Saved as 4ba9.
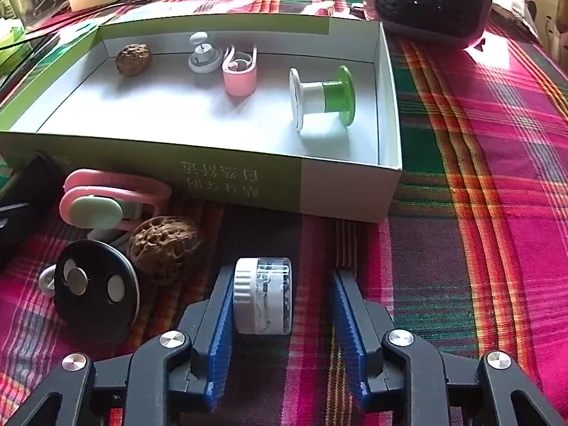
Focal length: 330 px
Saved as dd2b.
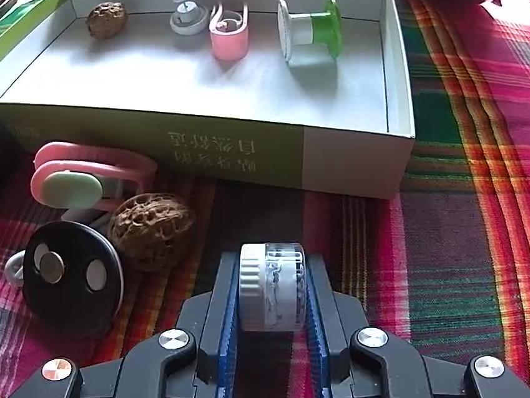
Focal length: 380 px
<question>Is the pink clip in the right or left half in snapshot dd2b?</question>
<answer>Left</answer>
